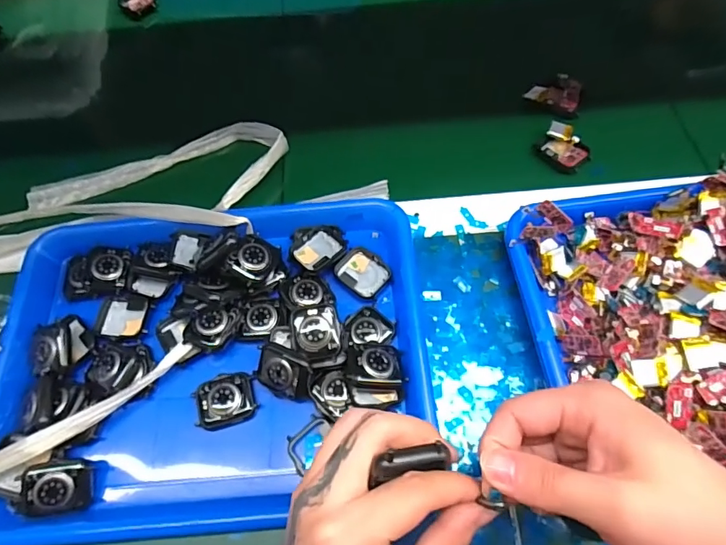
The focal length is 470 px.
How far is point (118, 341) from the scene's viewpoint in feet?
1.23

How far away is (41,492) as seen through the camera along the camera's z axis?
322 millimetres

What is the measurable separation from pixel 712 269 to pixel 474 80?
846 mm

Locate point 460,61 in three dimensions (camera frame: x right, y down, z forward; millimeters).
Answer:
(220, -474, 1052)

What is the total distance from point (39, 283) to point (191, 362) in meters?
0.15

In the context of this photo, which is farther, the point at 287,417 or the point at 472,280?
the point at 472,280

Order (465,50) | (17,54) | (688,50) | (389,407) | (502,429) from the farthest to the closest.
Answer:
(688,50) > (465,50) > (17,54) > (389,407) > (502,429)

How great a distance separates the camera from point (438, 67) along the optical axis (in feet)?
3.50

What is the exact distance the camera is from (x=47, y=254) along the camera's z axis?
40.7 centimetres

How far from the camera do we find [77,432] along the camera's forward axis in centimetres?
34.0

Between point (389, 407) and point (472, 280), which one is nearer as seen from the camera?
point (389, 407)

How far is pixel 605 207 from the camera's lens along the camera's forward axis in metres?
0.40

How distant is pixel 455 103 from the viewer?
3.595ft

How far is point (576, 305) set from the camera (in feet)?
1.20

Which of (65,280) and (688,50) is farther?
(688,50)

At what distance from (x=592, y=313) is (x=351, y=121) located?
94.6 centimetres

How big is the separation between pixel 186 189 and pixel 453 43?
2.583 ft

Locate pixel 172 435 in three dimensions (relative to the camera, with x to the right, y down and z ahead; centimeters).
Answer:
(-14.7, 12.6, 36.2)

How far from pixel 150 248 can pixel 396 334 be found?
0.759ft

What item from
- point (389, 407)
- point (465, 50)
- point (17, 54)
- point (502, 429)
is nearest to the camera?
point (502, 429)

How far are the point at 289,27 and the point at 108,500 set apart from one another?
3.637ft

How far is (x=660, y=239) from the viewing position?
0.36m

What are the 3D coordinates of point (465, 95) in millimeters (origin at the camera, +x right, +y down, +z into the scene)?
(237, -410, 1084)
